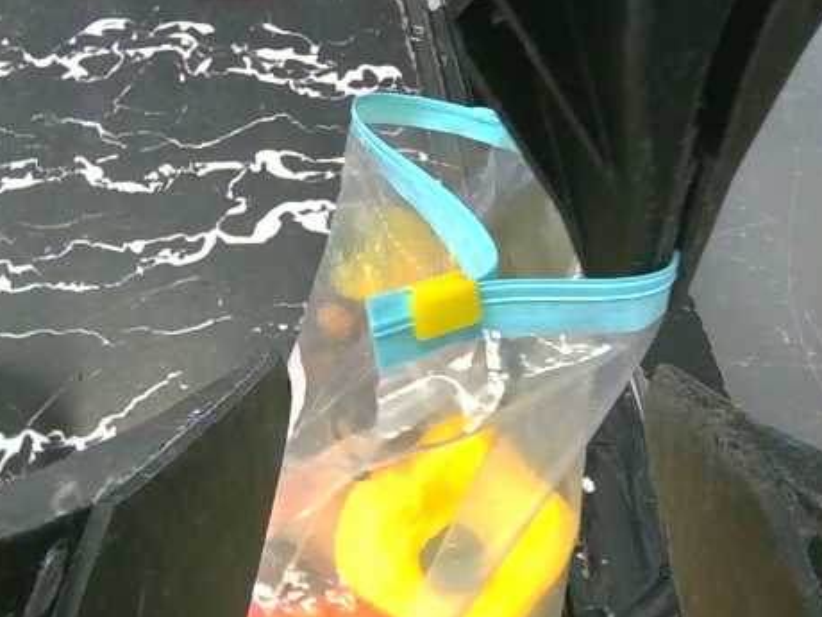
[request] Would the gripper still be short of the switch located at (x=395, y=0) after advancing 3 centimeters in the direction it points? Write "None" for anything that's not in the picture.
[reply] None
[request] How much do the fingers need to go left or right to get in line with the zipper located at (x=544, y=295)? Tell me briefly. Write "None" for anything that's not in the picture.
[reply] Taken left-right from the claw, the zipper located at (x=544, y=295) is located 1.6 centimeters right.
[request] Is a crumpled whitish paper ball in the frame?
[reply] no
